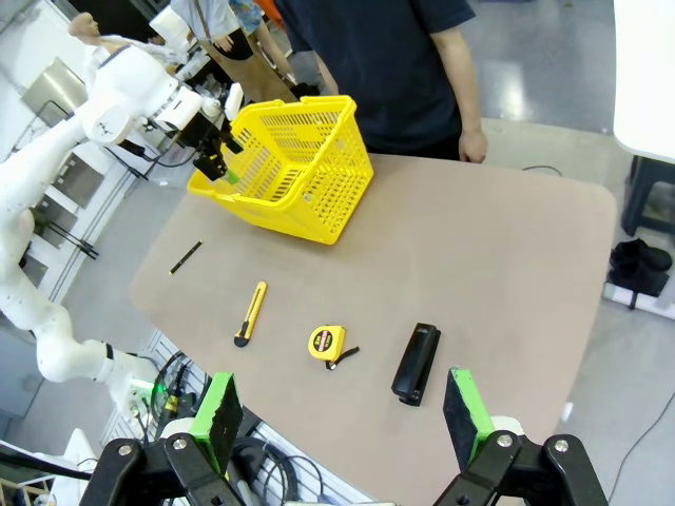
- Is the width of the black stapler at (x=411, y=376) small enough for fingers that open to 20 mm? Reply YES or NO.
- NO.
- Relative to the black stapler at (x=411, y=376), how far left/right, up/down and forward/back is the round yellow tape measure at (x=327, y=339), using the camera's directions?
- Left: 119 mm, up: 27 mm and forward: 132 mm.
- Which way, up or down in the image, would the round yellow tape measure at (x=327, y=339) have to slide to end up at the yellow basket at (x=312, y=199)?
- Up.
